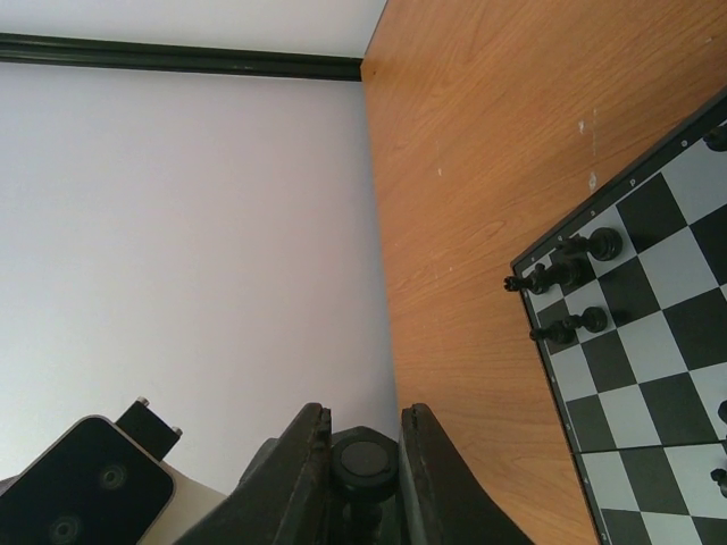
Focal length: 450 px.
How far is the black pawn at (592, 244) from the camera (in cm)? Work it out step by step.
Physical size ≈ 3.5 cm
Endpoints: (560, 244), (621, 244)
Size in the image = 621 - 560 = 61 px
Distance = focal length * physical size / size in the image = 450 * 3.5 / 61 = 25.8 cm
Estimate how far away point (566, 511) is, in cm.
32.2
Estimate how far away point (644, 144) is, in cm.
24.8
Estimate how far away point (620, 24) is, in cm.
25.9
